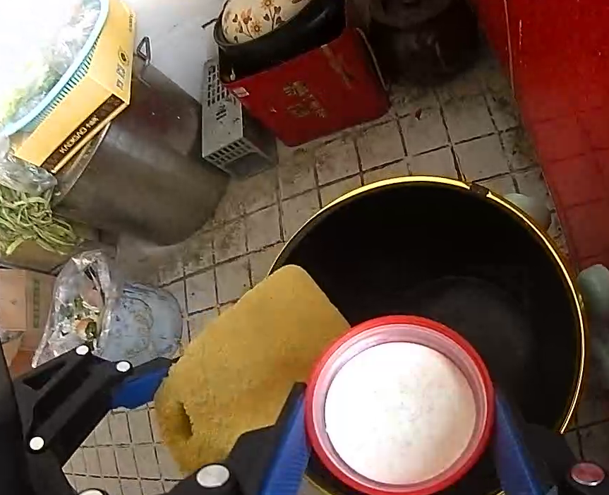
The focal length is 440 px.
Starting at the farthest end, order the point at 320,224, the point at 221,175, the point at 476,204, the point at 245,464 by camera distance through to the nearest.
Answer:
the point at 221,175
the point at 320,224
the point at 476,204
the point at 245,464

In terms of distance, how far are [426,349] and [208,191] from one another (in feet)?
3.102

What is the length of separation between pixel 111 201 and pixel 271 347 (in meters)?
0.788

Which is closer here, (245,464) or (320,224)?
(245,464)

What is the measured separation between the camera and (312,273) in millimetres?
360

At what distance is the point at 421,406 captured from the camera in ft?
0.363

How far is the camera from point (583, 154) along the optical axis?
34.9 centimetres

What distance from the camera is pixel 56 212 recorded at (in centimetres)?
79.0

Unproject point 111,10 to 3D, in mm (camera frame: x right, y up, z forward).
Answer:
(-390, 446, 679)

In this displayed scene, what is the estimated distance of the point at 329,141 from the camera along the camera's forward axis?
0.953 m

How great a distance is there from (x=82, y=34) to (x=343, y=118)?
1.844 feet

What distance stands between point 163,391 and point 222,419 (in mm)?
43

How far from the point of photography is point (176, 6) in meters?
0.830

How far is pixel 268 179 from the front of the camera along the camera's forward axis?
1.003 meters

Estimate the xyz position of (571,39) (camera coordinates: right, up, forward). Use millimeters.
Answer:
(200, 175, 270)

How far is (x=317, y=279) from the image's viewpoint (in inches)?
14.58

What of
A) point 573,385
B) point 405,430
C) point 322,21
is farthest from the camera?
point 322,21

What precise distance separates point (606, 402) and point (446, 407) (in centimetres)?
65.6

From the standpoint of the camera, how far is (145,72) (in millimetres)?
794

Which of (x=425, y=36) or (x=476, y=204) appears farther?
(x=425, y=36)

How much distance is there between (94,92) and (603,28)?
699 mm

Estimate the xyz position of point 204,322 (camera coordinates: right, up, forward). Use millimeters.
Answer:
(-239, -168, 988)
